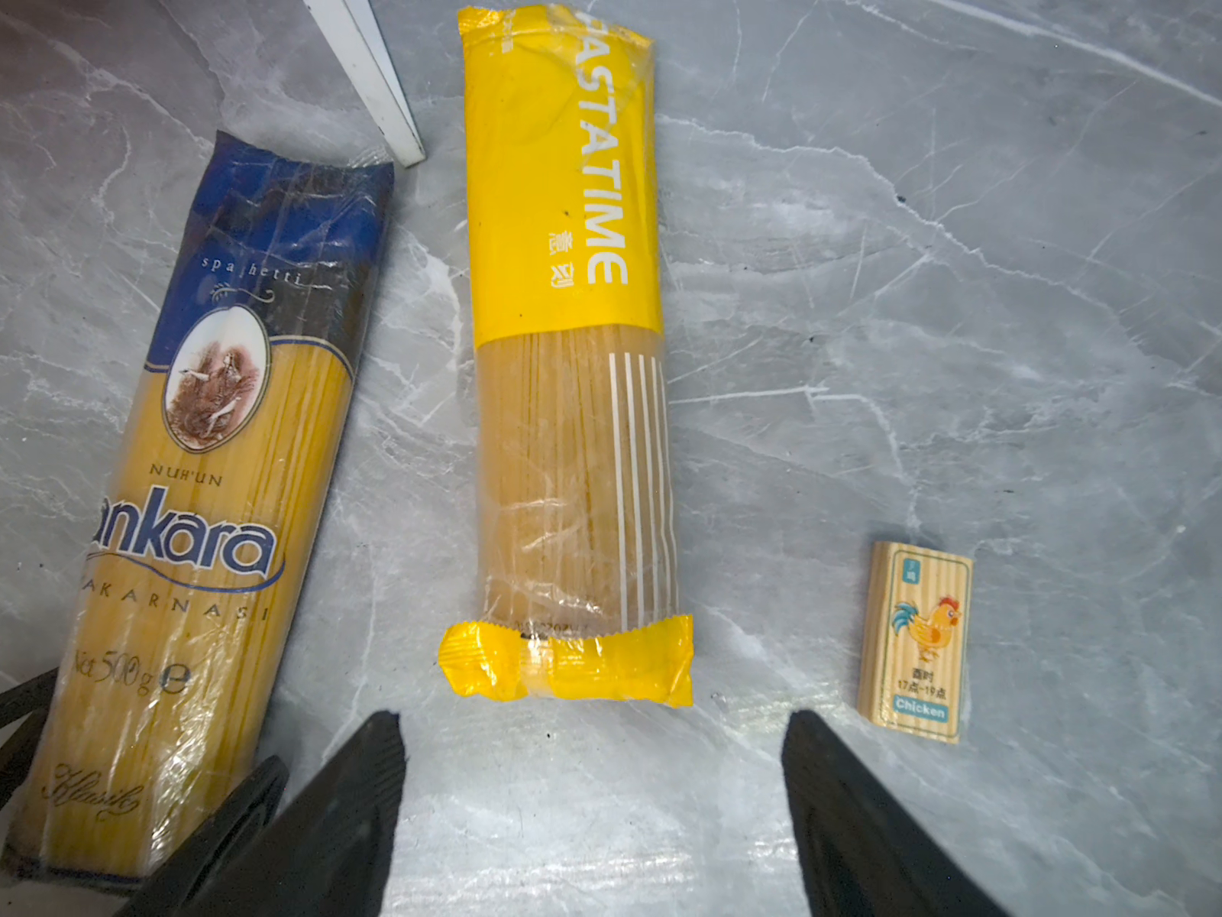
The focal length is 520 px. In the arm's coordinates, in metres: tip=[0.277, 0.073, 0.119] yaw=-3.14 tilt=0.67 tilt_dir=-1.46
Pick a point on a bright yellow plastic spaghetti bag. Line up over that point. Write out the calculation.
Bright yellow plastic spaghetti bag: at (580, 628)
Where the gripper would land: (615, 659)
Gap right in the image ≈ -0.011 m
Gap up in the image ≈ 0.009 m
Image right, in the arm's axes = (cos(yaw), sin(yaw)) = (cos(-3.14), sin(-3.14)) = (-1.000, -0.002)
Image up, in the arm's axes = (-sin(yaw), cos(yaw)) = (0.002, -1.000)
Move = gap right × image right + gap up × image up = -0.011 × (-1.000, -0.002) + 0.009 × (0.002, -1.000) = (0.011, -0.009) m
Goal = tip + move = (0.277, 0.073) + (0.011, -0.009) = (0.288, 0.064) m
Length of the move = √(0.011² + (-0.009)²) = 0.014 m
Lined up to begin with (within 0.02 m)? 0.014 < 0.02, so yes
